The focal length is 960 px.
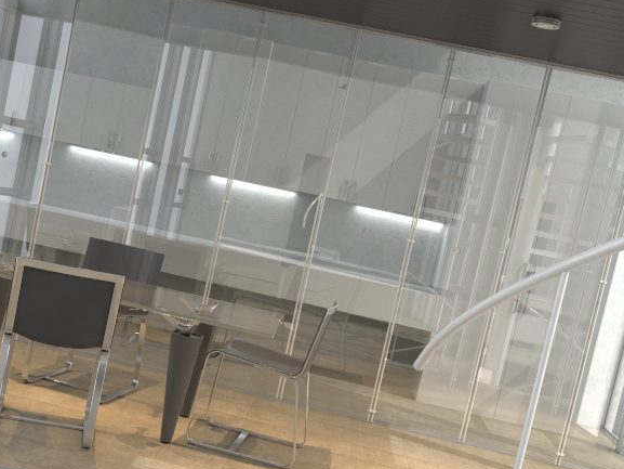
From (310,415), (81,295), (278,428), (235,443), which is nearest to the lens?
(81,295)

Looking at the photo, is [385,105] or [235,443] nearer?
[235,443]

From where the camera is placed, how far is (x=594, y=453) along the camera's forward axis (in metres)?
6.81

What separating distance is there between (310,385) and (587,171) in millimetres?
2415

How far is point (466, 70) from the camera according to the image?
6.73 m

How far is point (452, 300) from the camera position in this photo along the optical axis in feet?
22.4

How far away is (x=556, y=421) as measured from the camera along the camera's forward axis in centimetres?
680

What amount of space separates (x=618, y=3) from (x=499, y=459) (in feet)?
10.6

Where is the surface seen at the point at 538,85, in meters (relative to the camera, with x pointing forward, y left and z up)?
(6.76, -1.54, 1.02)

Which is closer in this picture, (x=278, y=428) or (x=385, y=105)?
(x=278, y=428)

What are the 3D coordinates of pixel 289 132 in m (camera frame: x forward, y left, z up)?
(6.81, 0.16, 0.72)

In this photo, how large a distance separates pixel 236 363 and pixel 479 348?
5.67ft

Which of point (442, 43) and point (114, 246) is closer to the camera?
point (114, 246)

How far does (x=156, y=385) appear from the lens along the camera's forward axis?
21.4 feet

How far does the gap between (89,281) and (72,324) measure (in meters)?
0.24

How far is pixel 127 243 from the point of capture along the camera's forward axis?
22.7 feet

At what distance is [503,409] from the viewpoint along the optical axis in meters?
6.84

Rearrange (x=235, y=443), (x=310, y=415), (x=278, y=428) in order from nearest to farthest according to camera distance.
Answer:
(x=235, y=443) < (x=278, y=428) < (x=310, y=415)

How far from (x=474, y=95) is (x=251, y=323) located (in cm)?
249

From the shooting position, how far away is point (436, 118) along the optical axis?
22.1 feet

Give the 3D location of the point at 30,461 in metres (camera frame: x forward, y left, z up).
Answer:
(4.43, 1.33, -1.08)

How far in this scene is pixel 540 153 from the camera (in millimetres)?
6780

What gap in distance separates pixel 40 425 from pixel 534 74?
4038 millimetres
